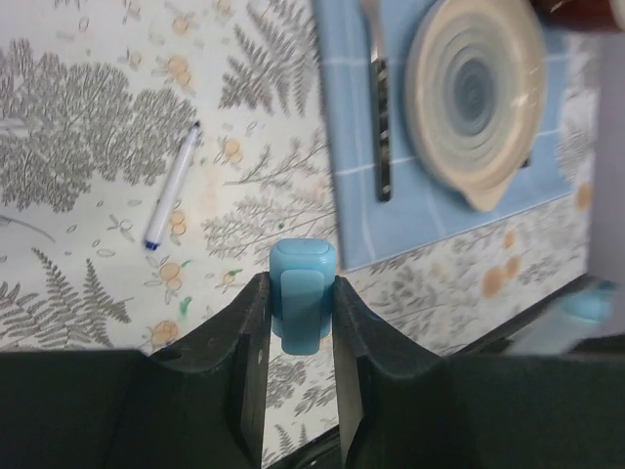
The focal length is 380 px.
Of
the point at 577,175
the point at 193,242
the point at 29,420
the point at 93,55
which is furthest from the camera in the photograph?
the point at 577,175

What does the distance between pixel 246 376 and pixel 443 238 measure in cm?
32.3

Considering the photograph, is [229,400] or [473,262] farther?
[473,262]

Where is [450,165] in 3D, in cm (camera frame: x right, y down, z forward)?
(13.8, -6.9, 36.2)

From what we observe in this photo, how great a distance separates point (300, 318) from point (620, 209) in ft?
2.06

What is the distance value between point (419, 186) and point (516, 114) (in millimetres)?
148

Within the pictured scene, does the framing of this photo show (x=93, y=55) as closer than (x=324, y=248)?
No

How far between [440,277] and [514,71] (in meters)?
0.22

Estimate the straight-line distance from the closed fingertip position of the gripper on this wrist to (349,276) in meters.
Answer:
0.20

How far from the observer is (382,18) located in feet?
1.00

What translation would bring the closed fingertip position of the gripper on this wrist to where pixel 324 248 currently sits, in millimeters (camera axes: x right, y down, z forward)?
(8, -14, -14)

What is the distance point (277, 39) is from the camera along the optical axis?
268 mm

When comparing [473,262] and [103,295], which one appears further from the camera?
[473,262]

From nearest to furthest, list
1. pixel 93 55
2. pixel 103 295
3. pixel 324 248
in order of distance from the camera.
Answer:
1. pixel 324 248
2. pixel 93 55
3. pixel 103 295

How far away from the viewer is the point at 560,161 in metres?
0.49

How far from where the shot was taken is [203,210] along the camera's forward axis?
262 millimetres

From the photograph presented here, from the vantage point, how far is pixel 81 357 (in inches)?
1.33

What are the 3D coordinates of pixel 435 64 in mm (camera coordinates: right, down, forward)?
(114, -151, 331)

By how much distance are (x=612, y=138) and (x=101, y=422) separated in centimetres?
69.9

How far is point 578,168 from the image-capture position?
20.32 inches

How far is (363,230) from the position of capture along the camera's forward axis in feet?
1.07

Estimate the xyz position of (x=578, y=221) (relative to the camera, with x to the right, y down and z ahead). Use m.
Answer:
(0.392, -0.024, 0.543)

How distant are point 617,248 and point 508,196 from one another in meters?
0.30

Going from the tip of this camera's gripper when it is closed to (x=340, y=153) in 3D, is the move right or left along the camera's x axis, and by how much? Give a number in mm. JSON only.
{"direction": "right", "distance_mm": 29}

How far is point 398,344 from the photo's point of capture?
0.265 ft

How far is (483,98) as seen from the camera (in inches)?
14.69

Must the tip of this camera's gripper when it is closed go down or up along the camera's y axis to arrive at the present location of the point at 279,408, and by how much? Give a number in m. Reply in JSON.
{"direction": "down", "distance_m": 0.128}
